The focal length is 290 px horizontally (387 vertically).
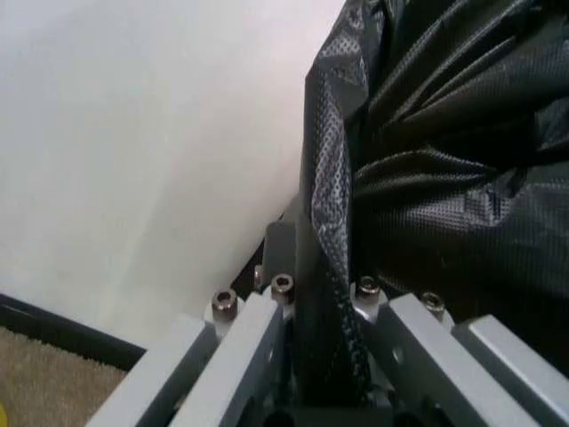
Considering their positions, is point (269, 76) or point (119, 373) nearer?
point (269, 76)

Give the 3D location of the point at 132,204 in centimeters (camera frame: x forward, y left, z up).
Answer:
(33.9, 17.9, 1.0)

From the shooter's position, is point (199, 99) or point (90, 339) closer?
point (199, 99)

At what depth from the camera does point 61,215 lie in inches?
13.04

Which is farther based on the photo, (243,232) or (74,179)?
(243,232)

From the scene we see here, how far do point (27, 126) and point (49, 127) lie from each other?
1.9cm

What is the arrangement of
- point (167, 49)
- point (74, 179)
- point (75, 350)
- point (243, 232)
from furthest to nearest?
1. point (75, 350)
2. point (243, 232)
3. point (74, 179)
4. point (167, 49)

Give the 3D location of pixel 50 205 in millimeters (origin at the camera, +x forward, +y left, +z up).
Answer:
(322, 264, 8)

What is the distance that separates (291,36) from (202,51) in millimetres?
85

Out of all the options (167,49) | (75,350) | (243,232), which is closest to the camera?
(167,49)

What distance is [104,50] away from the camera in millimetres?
256

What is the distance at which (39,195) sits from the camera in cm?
31.4

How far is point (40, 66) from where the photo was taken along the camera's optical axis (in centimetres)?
25.3

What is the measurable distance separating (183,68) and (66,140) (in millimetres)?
135

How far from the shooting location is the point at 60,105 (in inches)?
10.70

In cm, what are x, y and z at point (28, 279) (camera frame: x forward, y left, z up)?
(37.4, 33.6, -6.4)

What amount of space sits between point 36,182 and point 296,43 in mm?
297

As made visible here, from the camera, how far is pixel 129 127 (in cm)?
29.3

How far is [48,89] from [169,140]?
10.8 cm

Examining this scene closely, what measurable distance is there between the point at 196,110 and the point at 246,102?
0.052 m

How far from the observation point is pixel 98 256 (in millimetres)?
371

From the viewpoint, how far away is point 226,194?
0.353 metres

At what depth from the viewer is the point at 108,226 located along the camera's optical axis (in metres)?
0.349
